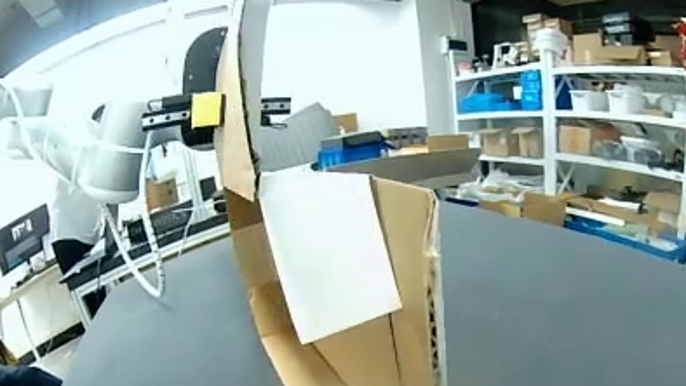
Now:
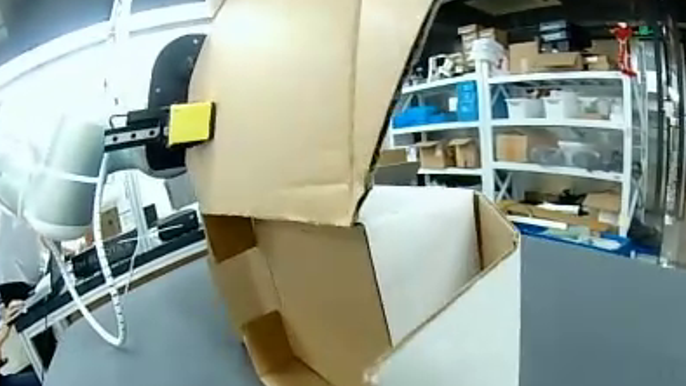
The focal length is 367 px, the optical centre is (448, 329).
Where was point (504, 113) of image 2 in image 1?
[568, 105]
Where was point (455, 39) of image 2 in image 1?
[520, 27]
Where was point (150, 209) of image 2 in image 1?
[208, 182]
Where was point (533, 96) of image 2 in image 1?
[598, 89]
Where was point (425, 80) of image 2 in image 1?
[490, 68]
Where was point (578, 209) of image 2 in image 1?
[639, 207]
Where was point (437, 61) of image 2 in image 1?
[502, 49]
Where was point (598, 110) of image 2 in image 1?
[661, 107]
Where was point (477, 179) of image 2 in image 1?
[540, 170]
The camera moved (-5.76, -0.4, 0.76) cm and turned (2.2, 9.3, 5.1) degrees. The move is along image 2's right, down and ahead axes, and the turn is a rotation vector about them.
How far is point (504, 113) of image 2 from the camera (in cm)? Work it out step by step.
Same point in image 1: (568, 105)
Lens distortion: too large to triangulate
Estimated depth ≈ 251.3 cm
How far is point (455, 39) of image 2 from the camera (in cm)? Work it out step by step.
Same point in image 1: (520, 27)
Lens distortion: too large to triangulate
Estimated depth ≈ 276.3 cm
